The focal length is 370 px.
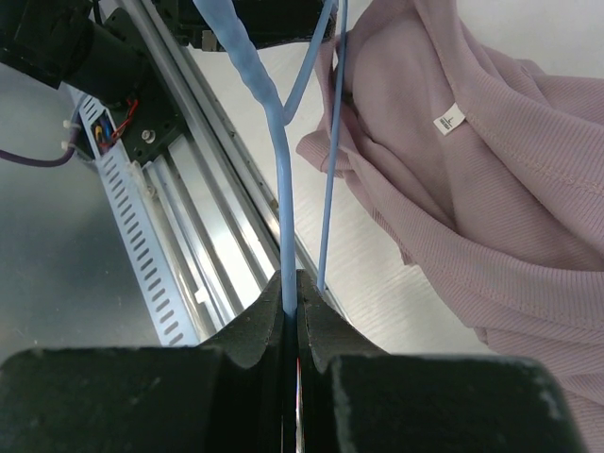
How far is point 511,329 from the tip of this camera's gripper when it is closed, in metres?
0.102

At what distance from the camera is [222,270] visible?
302 mm

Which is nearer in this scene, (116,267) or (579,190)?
(579,190)

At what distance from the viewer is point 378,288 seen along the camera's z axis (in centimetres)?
24.3

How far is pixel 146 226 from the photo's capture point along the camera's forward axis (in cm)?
34.7

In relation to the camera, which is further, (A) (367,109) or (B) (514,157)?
(A) (367,109)

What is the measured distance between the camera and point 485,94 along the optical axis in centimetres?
17.1

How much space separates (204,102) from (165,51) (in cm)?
8.8

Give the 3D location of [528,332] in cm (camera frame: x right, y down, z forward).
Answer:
(9.9, 4.5, 16.0)

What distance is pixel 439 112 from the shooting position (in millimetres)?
196

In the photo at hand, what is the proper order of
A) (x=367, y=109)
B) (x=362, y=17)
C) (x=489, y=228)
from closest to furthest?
1. (x=489, y=228)
2. (x=367, y=109)
3. (x=362, y=17)

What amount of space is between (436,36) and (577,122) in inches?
3.41

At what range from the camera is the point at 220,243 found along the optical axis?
0.307m

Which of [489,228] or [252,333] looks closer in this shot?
[252,333]

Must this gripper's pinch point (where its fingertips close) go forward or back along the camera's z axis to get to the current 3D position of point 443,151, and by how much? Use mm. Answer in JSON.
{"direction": "forward", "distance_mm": 45}

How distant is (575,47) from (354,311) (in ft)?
0.677

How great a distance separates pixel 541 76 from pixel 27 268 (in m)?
0.519

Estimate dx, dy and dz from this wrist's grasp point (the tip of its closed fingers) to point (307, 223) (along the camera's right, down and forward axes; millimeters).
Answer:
(8, -25, 126)

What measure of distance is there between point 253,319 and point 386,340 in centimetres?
16.2

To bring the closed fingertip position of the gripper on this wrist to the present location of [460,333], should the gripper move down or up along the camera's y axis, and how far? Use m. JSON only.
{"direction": "down", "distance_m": 0.041}

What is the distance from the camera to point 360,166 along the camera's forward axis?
0.705ft

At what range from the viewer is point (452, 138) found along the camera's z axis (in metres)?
0.188

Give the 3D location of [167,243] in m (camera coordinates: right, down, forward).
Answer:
(-0.121, 0.012, 0.331)

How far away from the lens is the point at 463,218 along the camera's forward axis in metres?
0.181

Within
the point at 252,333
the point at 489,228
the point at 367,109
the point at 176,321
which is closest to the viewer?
the point at 252,333

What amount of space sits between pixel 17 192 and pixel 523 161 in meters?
0.554

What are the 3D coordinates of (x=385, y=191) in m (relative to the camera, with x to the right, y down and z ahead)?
(0.046, -0.021, 0.204)
